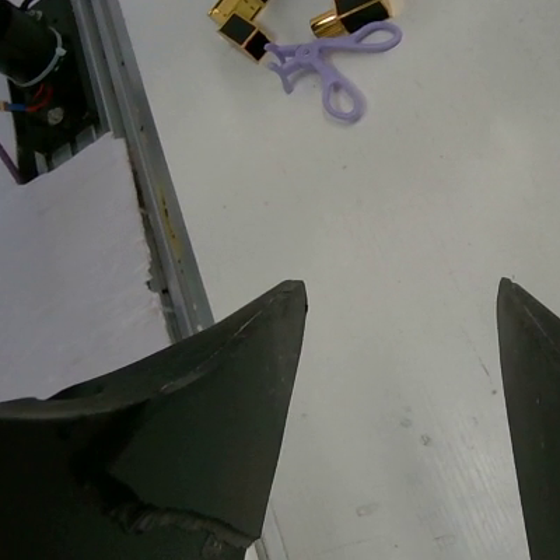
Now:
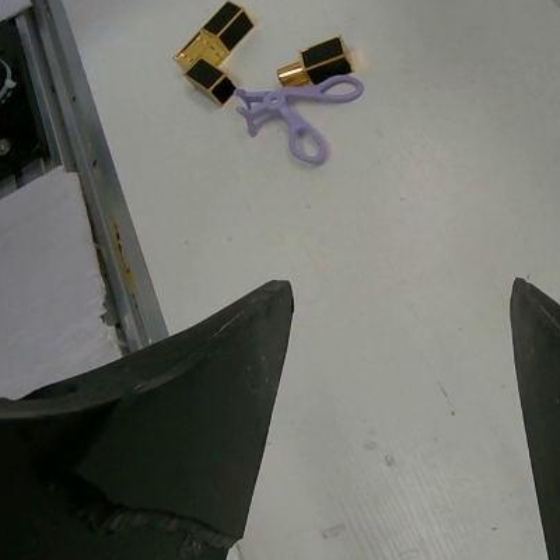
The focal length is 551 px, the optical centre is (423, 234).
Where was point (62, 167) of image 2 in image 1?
[110, 133]
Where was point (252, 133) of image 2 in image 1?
[287, 90]
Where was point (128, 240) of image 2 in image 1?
[170, 205]
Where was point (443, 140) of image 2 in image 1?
[487, 89]
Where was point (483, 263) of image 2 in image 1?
[530, 227]
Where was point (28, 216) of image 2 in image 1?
[81, 183]
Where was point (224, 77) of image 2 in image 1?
[257, 32]
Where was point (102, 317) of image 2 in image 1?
[148, 283]
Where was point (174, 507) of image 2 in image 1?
on the gripper
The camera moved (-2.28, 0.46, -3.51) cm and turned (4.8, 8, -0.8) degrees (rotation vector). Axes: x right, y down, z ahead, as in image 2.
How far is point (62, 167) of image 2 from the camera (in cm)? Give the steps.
In image 1: (110, 133)
Lens distortion: small
Without the rotation = (110, 133) rotated by (-4.8, -8, 0.8) degrees = (5, 168)
Parallax in x = 5 − 62 = -57 px
Pixels from centre = 5 − 423 = -418 px
Depth = (focal length × move right − pixels from centre × move ahead) ÷ parallax = (551 × (-2.28) − (-418) × (-3.51)) ÷ (-57) = (-1256.28 − 1467.18) ÷ (-57) = -2723.46 ÷ (-57) = 47.8 cm
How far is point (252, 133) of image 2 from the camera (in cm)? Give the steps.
In image 1: (287, 90)
Lens distortion: small
Without the rotation = (287, 90) rotated by (-4.8, -8, 0.8) degrees = (207, 131)
Parallax in x = 207 − 252 = -45 px
Pixels from centre = 207 − 423 = -216 px
Depth = (focal length × move right − pixels from centre × move ahead) ÷ parallax = (551 × (-2.28) − (-216) × (-3.51)) ÷ (-45) = (-1256.28 − 758.16) ÷ (-45) = -2014.44 ÷ (-45) = 44.8 cm
